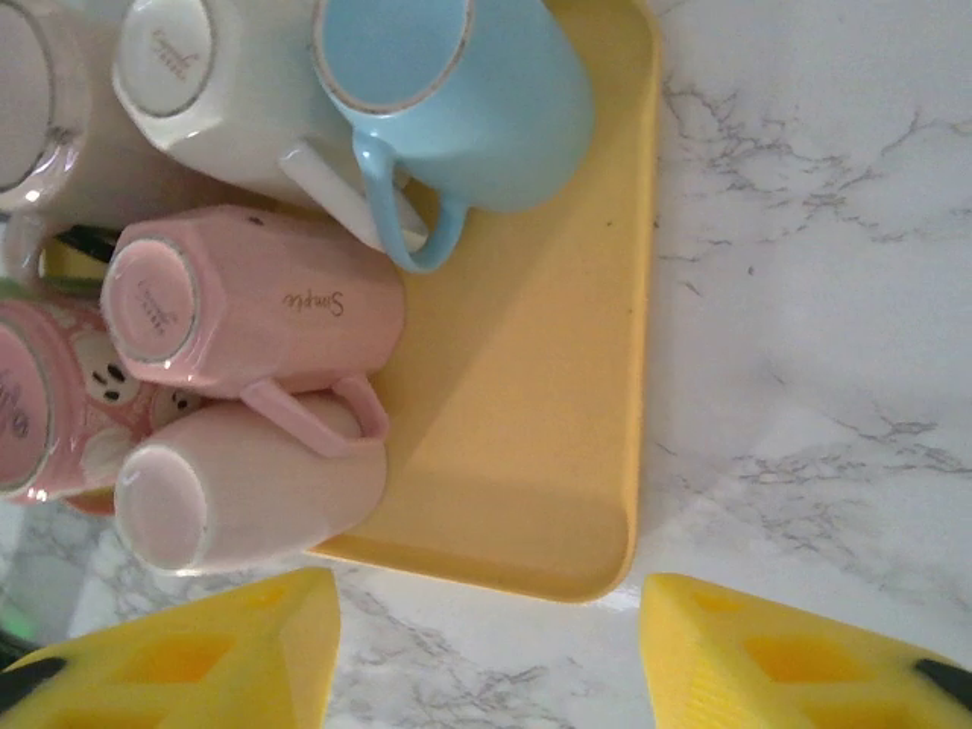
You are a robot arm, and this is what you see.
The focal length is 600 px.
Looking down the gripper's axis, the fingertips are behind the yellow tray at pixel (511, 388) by 183 mm.
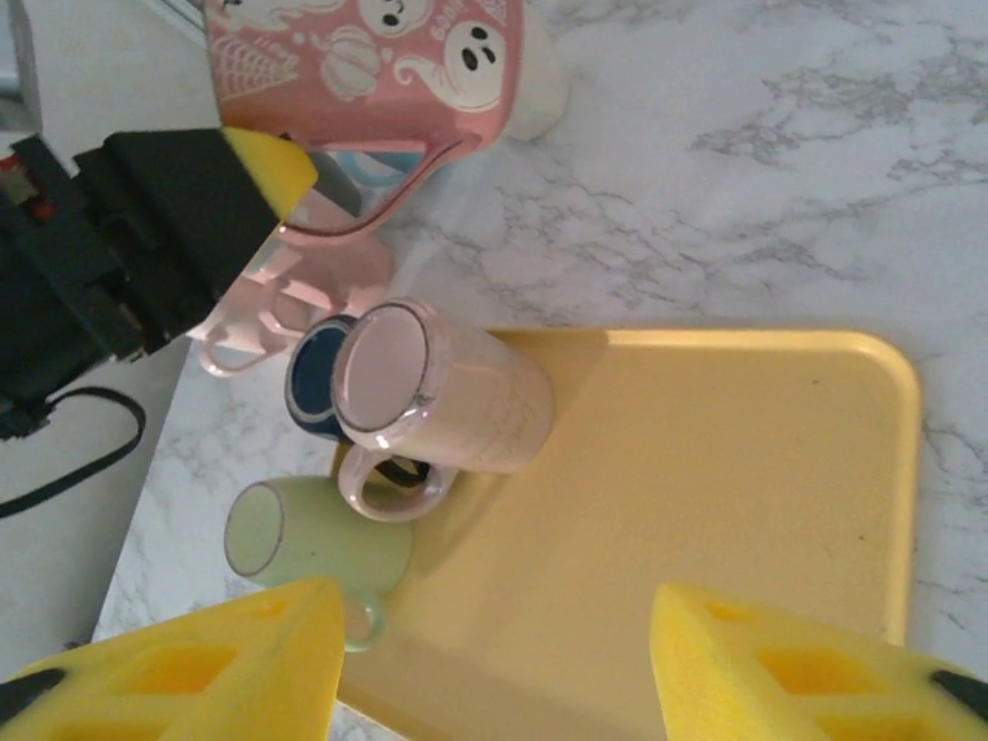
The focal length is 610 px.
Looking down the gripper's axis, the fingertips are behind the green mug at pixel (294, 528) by 216 mm.
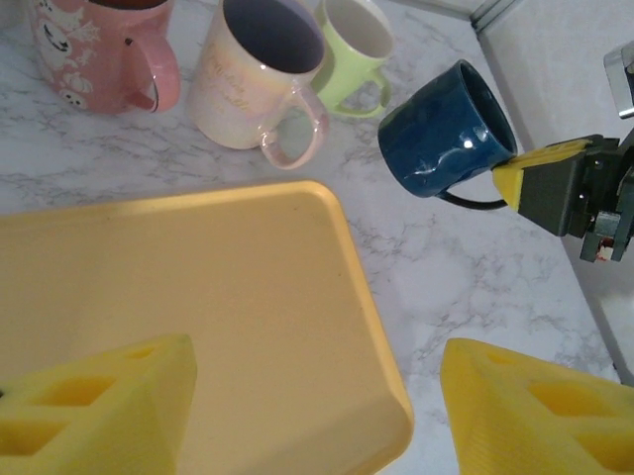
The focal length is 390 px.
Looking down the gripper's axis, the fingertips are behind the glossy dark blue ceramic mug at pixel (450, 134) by 225 mm.
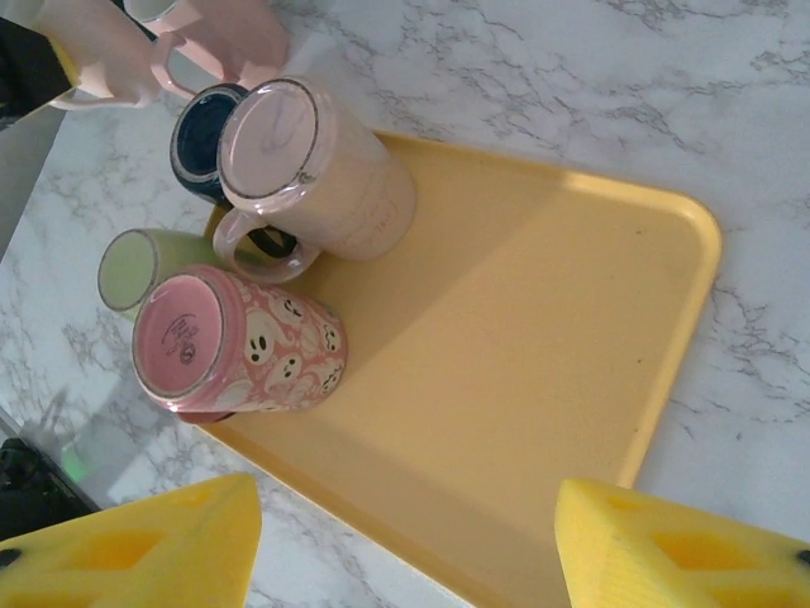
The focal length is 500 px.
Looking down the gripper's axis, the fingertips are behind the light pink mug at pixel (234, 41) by 378 mm.
